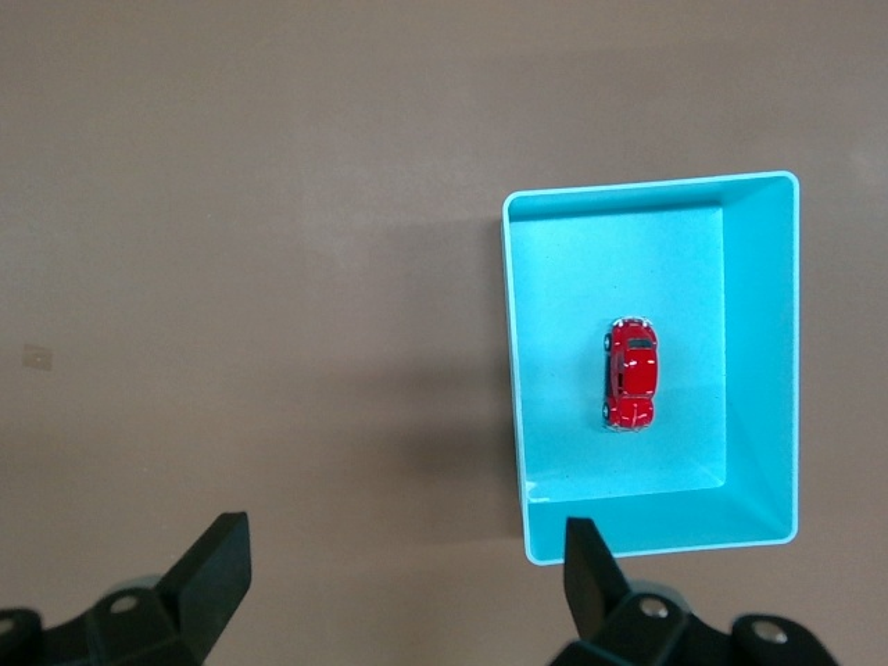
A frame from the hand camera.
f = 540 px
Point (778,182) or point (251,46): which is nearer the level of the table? Point (251,46).
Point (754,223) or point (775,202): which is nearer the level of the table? Point (754,223).
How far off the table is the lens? Roughly 538 millimeters.
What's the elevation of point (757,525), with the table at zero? Roughly 76 millimeters.
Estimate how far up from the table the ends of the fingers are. Roughly 381 millimeters.
